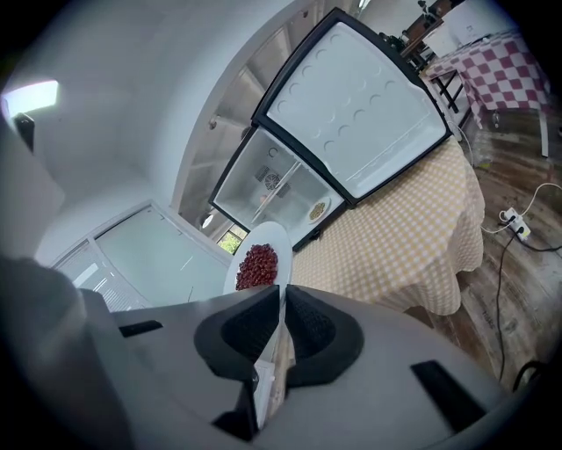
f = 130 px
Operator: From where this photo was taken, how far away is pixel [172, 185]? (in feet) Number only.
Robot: 4.8
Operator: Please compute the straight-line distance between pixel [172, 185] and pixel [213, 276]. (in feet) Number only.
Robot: 4.3
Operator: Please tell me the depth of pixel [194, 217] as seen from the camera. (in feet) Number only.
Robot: 12.0
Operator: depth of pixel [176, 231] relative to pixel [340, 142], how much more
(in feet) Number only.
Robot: 3.7
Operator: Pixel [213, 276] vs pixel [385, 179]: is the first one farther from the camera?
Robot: yes
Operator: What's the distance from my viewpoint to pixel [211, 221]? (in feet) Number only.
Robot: 13.3
